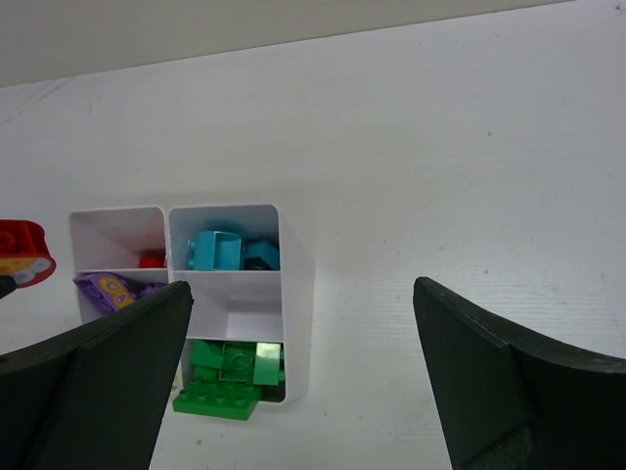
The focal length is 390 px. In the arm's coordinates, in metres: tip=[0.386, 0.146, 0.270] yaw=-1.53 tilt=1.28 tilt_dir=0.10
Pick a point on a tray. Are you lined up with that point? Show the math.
Tray: pixel (295, 263)
Spot straight below the gripper: (367, 355)
Error right in the picture ≈ -0.048 m
Error up in the picture ≈ 0.069 m
Picture right, in the arm's axes = (cos(yaw), sin(yaw)) = (cos(-1.53), sin(-1.53)) = (0.041, -0.999)
Picture up, in the arm's axes = (-sin(yaw), cos(yaw)) = (0.999, 0.041)
Move = error right × picture right + error up × picture up = -0.048 × (0.041, -0.999) + 0.069 × (0.999, 0.041) = (0.067, 0.051) m
New position = tip + move = (0.386, 0.146) + (0.067, 0.051) = (0.453, 0.197) m
Length of the move = √(0.067² + 0.051²) = 0.084 m
Lined up (within 0.02 m)? 0.084 ≥ 0.02, so no
